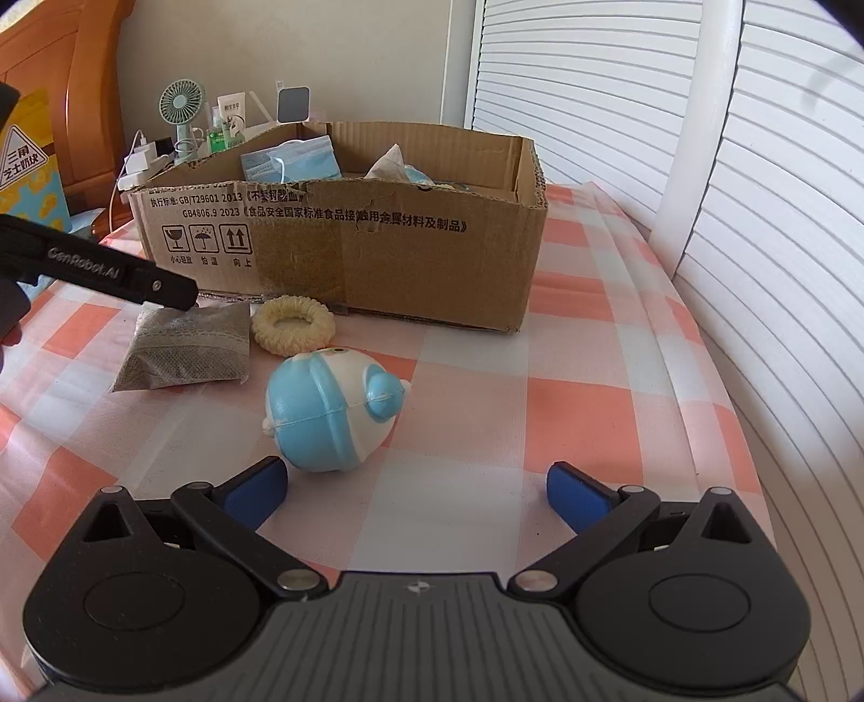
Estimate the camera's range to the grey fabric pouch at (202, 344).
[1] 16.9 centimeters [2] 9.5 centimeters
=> 1
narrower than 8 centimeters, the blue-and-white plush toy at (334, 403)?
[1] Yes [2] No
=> 1
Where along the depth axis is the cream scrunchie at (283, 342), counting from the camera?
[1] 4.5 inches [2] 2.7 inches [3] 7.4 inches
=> 3
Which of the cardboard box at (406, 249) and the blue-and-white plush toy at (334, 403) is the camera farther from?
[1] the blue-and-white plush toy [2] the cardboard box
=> 2
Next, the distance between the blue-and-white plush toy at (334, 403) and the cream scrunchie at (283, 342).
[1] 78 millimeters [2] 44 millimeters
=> 1
